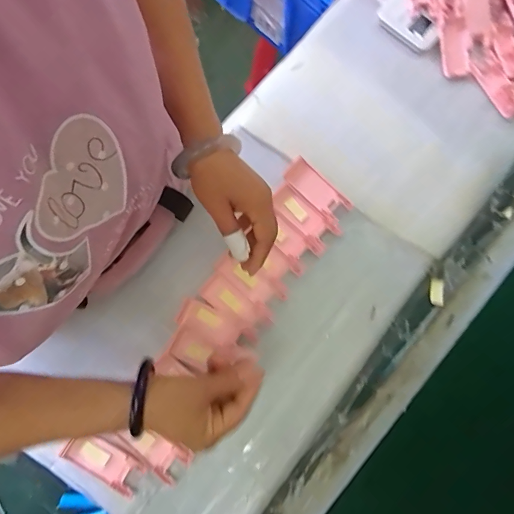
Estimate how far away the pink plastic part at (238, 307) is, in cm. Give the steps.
Edges: (210, 277), (263, 323)
Real size ~ 9.5 cm
Size in pixels = sqrt((263 - 210)**2 + (323 - 277)**2) = 70 px
Focal length ~ 380 px
Depth = focal length * real size / size in pixels = 380 * 9.5 / 70 = 51.6 cm
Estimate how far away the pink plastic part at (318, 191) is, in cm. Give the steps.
Edges: (294, 159), (350, 209)
Real size ~ 10.6 cm
Size in pixels = sqrt((350 - 294)**2 + (209 - 159)**2) = 75 px
Depth = focal length * real size / size in pixels = 380 * 10.6 / 75 = 53.7 cm
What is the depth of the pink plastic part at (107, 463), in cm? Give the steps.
Edges: (64, 447), (136, 491)
Real size ~ 10.3 cm
Size in pixels = sqrt((136 - 64)**2 + (491 - 447)**2) = 84 px
Depth = focal length * real size / size in pixels = 380 * 10.3 / 84 = 46.6 cm
